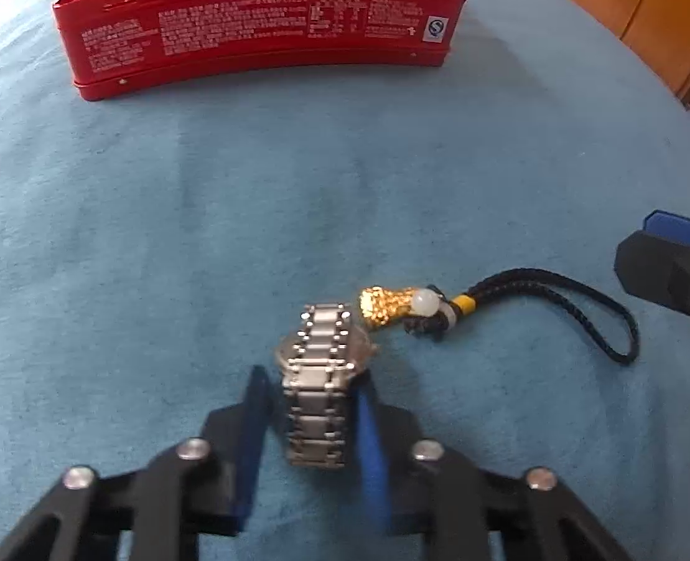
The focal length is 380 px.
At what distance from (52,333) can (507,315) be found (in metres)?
0.184

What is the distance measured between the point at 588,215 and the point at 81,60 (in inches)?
11.91

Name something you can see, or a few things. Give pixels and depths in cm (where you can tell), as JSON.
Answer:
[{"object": "silver metal watch", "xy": [323, 377], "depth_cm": 10.6}, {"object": "red tin box", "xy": [259, 3], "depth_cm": 16.1}, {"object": "black braided cord charm", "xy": [431, 324]}]

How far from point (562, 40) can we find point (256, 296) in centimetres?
46.8

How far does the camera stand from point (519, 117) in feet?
0.726

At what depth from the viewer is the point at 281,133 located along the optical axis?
17.5 centimetres

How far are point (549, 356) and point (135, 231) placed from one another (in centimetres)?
18.2

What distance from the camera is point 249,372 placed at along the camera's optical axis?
4.86 inches

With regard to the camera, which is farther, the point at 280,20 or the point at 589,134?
the point at 589,134

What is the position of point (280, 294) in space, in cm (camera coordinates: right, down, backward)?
(-2.4, 0.5, -13.8)

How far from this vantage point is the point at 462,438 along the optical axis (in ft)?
0.410

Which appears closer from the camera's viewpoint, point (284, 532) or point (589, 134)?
point (284, 532)

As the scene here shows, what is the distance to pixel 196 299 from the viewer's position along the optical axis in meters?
0.132

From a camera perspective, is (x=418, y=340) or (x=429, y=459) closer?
(x=429, y=459)

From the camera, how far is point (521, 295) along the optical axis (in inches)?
6.14

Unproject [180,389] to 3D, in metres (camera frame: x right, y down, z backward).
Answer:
(-0.055, 0.037, -0.116)

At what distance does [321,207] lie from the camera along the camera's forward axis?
0.159 metres

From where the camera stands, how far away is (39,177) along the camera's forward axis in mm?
143
